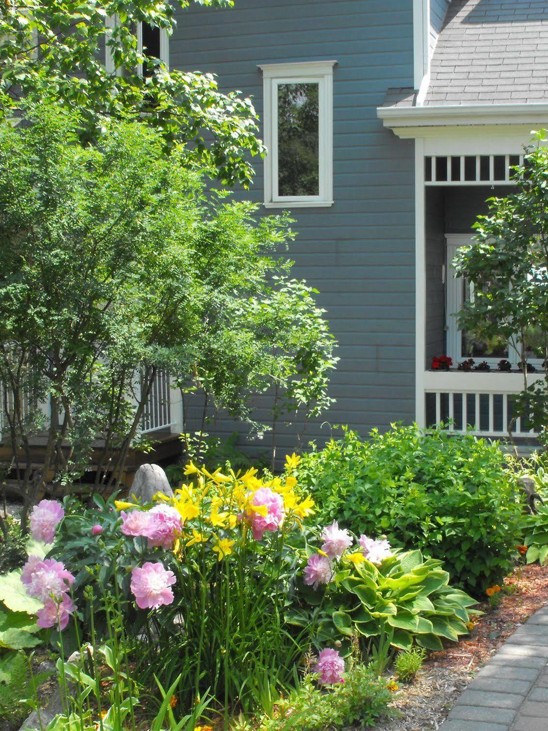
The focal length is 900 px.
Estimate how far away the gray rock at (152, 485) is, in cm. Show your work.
Edges: (128, 492), (172, 491)
Real size ≈ 25.7 cm
Size in the image = sqrt((172 - 128)^2 + (492 - 491)^2) = 44 px
Depth = focal length * real size / size in the image = 900 * 25.7 / 44 = 525.7 cm
